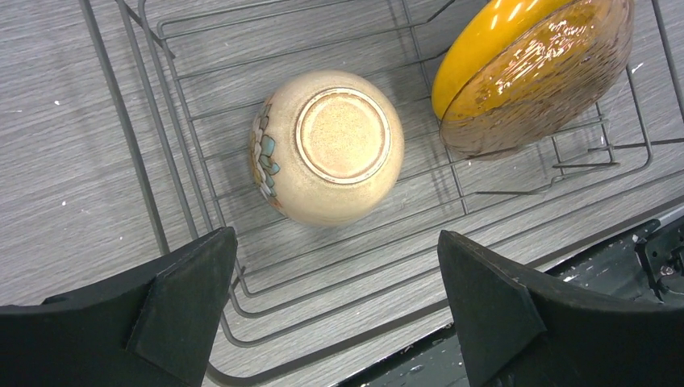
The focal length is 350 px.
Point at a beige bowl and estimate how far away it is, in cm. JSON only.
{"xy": [326, 144], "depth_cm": 20.8}
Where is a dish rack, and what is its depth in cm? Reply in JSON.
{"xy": [205, 89], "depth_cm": 27.4}
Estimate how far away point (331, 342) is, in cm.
29.2
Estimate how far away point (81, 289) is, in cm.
7.9
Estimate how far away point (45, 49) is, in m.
0.250
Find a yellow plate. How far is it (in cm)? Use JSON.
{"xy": [506, 16], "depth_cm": 20.3}
